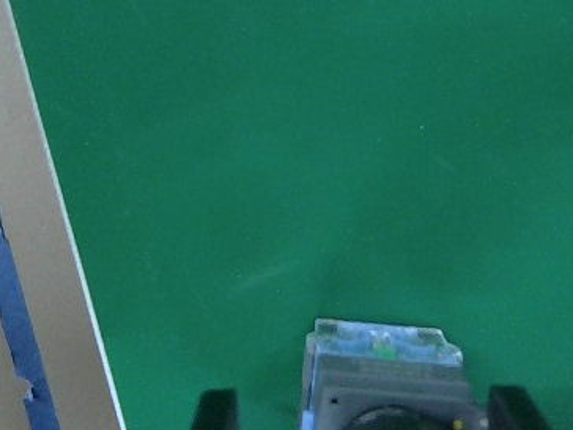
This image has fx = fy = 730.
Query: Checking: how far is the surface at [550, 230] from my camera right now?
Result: approx. 0.180 m
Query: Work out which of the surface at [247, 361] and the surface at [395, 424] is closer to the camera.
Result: the surface at [395, 424]
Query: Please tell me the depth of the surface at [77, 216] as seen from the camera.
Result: approx. 0.175 m
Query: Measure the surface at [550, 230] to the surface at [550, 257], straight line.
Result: approx. 0.007 m
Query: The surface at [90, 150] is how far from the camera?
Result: approx. 0.172 m
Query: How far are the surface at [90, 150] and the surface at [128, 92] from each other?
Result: approx. 0.016 m
